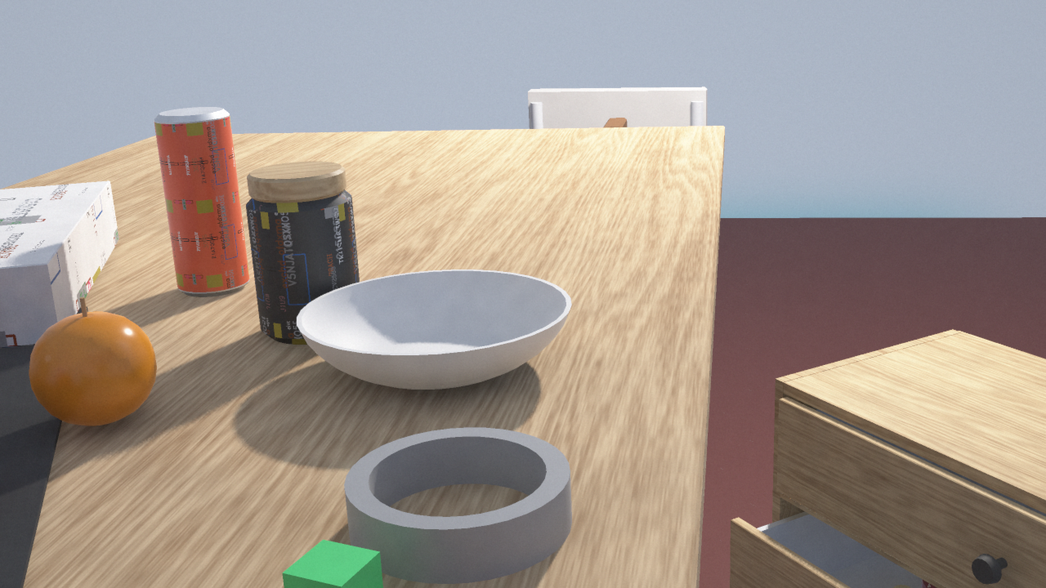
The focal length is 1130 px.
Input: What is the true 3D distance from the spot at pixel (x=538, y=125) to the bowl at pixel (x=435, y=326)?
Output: 78.9 inches.
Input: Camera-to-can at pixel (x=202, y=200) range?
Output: 31.9 inches.
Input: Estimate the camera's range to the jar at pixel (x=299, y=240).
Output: 27.4 inches.
